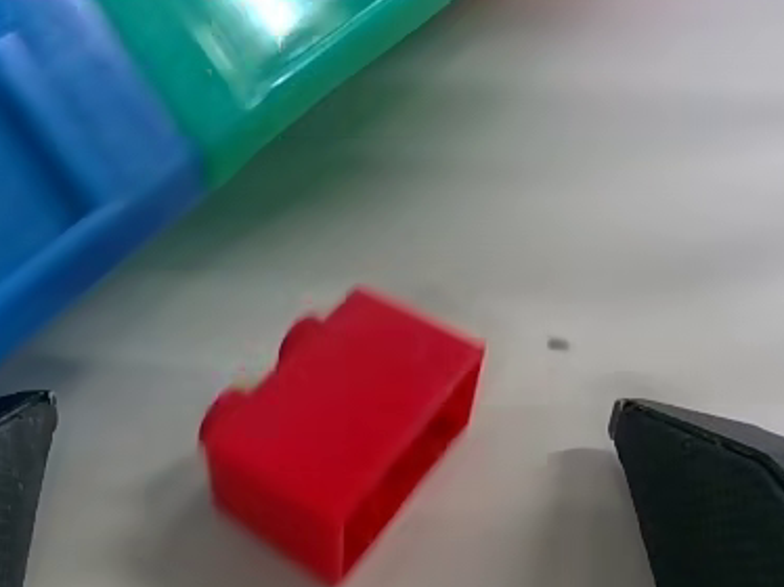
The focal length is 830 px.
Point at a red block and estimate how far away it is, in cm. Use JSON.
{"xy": [317, 453], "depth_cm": 9.0}
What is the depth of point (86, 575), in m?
0.10
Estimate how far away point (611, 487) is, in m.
0.10
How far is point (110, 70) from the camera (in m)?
0.09
